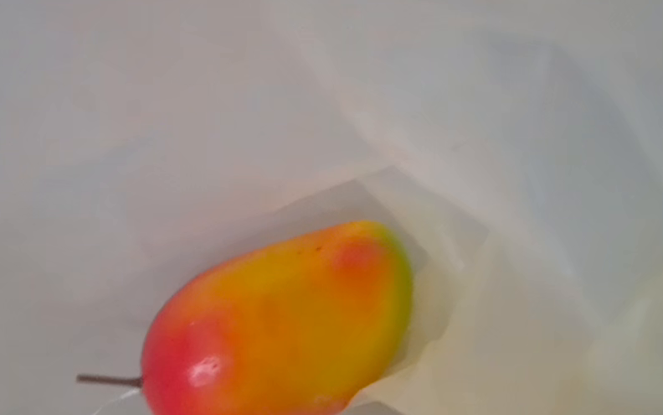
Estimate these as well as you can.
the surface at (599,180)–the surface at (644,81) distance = 3.8 cm.
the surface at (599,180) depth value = 20.8 cm.
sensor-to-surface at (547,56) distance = 22.8 cm.
